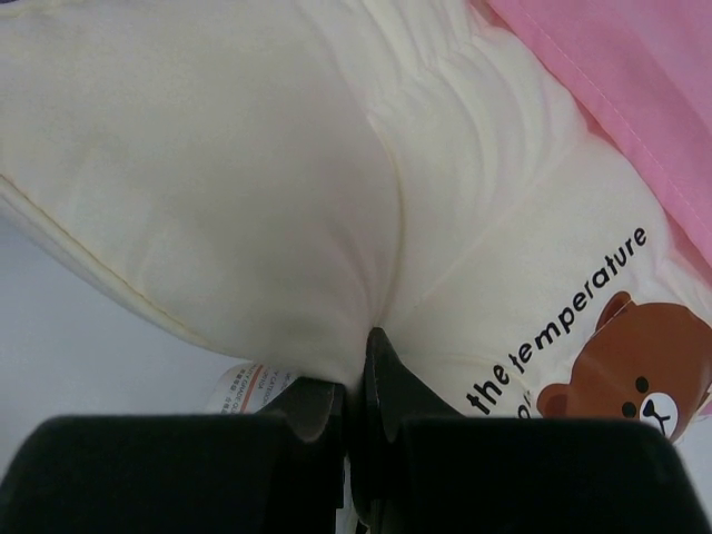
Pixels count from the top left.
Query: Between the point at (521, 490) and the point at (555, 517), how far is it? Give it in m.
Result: 0.003 m or so.
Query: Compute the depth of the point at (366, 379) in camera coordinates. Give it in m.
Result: The point at (366, 379) sits about 0.099 m away.
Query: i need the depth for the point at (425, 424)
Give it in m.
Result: Close to 0.034 m.
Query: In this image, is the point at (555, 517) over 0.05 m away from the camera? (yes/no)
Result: No.
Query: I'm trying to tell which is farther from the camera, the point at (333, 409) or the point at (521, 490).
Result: My answer is the point at (333, 409).
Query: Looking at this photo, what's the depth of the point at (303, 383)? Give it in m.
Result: Approximately 0.096 m.
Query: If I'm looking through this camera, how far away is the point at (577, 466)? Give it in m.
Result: That's 0.032 m.
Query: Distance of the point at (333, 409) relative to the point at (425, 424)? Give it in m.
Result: It comes to 0.050 m.
